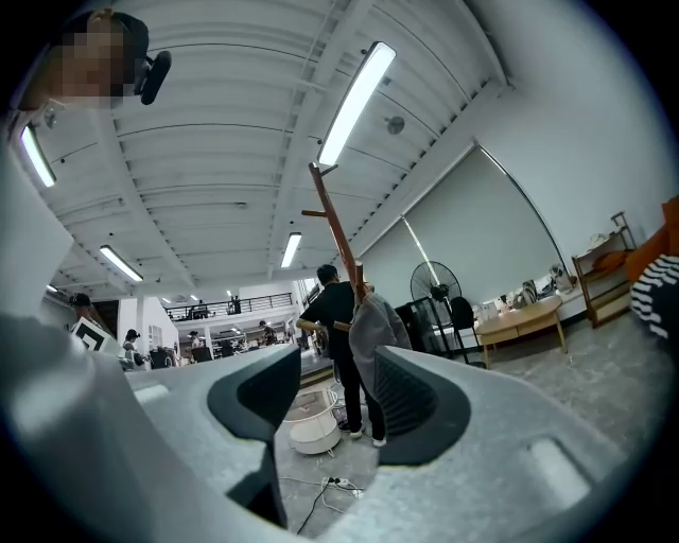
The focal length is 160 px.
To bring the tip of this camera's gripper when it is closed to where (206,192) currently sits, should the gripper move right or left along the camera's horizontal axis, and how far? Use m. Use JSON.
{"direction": "left", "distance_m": 1.643}

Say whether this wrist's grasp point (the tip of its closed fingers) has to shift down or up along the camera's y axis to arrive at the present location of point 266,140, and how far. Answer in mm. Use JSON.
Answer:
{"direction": "up", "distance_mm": 1384}

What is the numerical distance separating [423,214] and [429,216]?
0.371ft

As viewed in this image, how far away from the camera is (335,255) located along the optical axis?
438.6cm

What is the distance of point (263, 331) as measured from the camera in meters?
4.069

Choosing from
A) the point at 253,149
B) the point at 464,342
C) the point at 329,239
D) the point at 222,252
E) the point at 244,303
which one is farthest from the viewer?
the point at 244,303

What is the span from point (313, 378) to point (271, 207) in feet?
11.087

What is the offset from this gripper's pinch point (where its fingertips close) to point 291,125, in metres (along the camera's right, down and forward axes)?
(-0.473, -1.491, 1.149)

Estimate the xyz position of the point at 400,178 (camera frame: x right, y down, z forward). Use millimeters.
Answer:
(1038, -1531, 2413)

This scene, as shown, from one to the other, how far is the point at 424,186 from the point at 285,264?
293.4cm

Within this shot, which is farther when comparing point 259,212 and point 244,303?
point 244,303

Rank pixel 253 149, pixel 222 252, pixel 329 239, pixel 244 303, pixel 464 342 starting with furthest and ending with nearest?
pixel 244 303 > pixel 329 239 > pixel 222 252 > pixel 464 342 > pixel 253 149

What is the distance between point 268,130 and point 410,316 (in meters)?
2.965

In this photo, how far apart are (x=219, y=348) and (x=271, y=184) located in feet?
18.952

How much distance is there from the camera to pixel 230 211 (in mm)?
1972

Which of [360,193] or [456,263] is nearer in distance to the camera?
[456,263]

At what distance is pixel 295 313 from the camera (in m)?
4.090

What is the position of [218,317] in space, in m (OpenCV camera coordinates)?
(-3.501, 1.410, 3.894)

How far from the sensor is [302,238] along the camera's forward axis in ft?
10.392

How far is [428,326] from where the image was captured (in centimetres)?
224.1

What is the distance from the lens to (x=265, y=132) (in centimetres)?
122.9

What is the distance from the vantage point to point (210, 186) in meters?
1.500

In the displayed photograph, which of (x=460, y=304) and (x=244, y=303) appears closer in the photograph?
(x=460, y=304)

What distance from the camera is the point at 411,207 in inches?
103.73

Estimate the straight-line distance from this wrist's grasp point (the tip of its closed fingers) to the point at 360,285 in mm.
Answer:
315

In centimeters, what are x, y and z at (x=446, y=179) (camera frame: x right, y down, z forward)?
(168.0, -140.4, 205.7)

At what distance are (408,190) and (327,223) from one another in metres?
1.583
